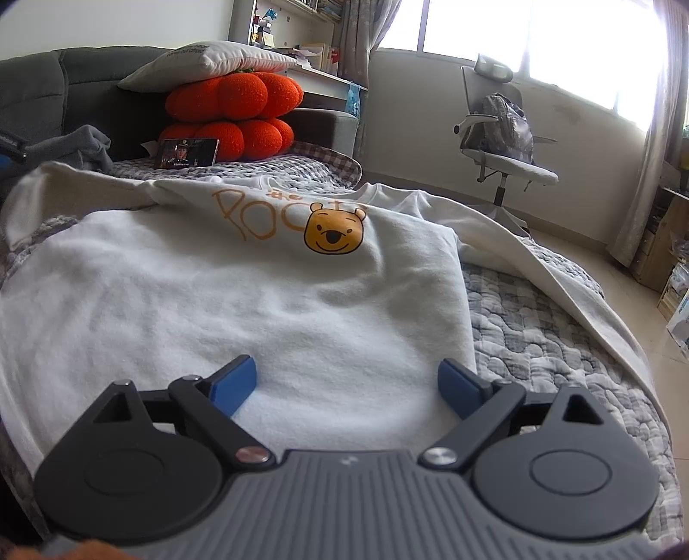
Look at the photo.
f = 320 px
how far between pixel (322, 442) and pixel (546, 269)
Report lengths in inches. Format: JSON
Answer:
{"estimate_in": 9.0}
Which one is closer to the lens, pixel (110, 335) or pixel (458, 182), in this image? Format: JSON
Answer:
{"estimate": "pixel (110, 335)"}
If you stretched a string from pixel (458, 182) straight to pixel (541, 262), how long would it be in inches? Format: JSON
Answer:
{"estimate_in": 84.8}
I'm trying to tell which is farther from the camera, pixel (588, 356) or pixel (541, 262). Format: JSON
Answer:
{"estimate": "pixel (541, 262)"}
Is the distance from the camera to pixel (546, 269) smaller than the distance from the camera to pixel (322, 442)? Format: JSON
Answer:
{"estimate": false}
